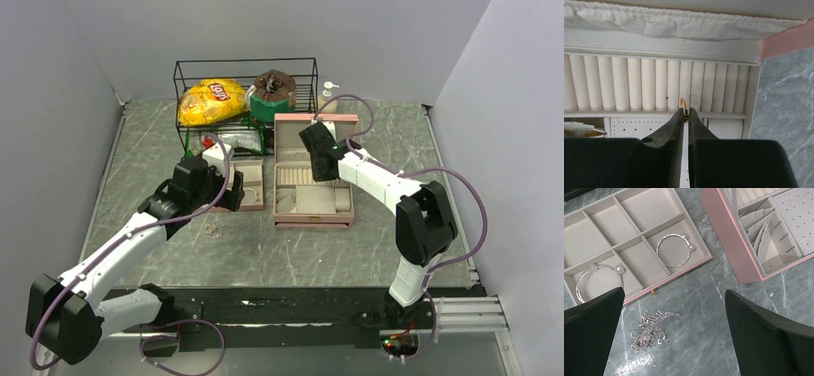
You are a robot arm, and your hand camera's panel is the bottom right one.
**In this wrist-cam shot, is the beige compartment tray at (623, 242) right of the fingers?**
no

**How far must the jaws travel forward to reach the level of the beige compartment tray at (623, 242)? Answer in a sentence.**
The forward distance from the fingertips along the gripper's pointing direction to the beige compartment tray at (623, 242) is 13.1 cm.

